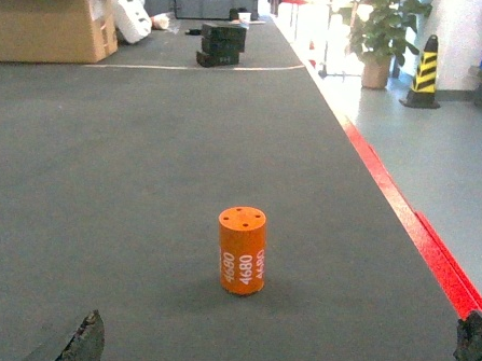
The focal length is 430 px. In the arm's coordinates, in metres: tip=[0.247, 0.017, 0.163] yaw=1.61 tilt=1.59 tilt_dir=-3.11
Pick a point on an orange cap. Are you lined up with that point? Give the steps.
Orange cap: at (242, 250)
Going straight down, the gripper lands: below the image
Gap right in the image ≈ -0.006 m
Gap up in the image ≈ 0.268 m
Image right, in the arm's axes = (cos(yaw), sin(yaw)) = (cos(1.61), sin(1.61)) = (-0.039, 0.999)
Image up, in the arm's axes = (-sin(yaw), cos(yaw)) = (-0.999, -0.039)
Move = gap right · image right + gap up · image up = -0.006 · (-0.039, 0.999) + 0.268 · (-0.999, -0.039) = (-0.267, -0.016) m
New position = tip + move = (0.247, 0.017) + (-0.267, -0.016) = (-0.020, 0.001) m
Distance to move = √((-0.267)² + (-0.016)²) = 0.267 m
Lined up (within 0.02 m)? 0.267 ≥ 0.02, so no
